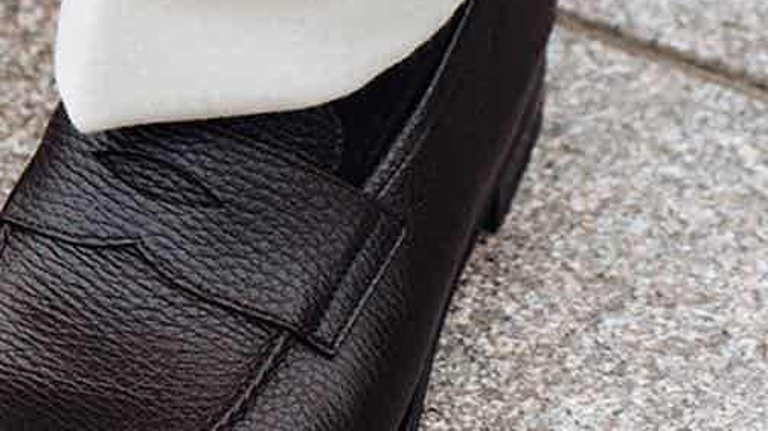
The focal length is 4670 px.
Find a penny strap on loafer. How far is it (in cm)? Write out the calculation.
Position in the image: (214, 220)
Edge pixels: (28, 163), (383, 267)
Span in pixels = √((383 − 28)² + (267 − 163)²) = 370 px
Actual span ≈ 9.0 cm
Distance = focal length × actual span / span in pixels = 4670 × 9.0 / 370 = 113.6 cm
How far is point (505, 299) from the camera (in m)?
1.222
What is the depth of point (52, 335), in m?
1.130
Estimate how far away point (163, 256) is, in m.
1.131
